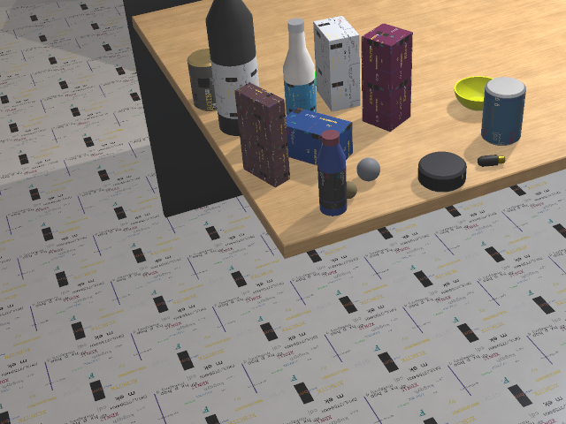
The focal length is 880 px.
How far from the camera would you say the plug at <491, 160> is? Answer: Approximately 1.59 m.
How much distance separates the camera from the box at <309, 132>? Answer: Roughly 1.60 m.
Please report the distance between the lens and the can at <442, 171>. Answer: The can at <442, 171> sits about 1.54 m away.
Which sits in front relative to the camera, pixel <110, 188> or pixel <330, 189>? Answer: Pixel <330, 189> is nearer.
Which one's further back, pixel <150, 306> or the bottle at <299, 71>? Answer: Probably pixel <150, 306>.
Please verify whether the lens is less than 4 m from pixel <254, 74>. (yes/no) Answer: yes
Depth reading at pixel <248, 100>? Answer: I'd say 1.52 m.
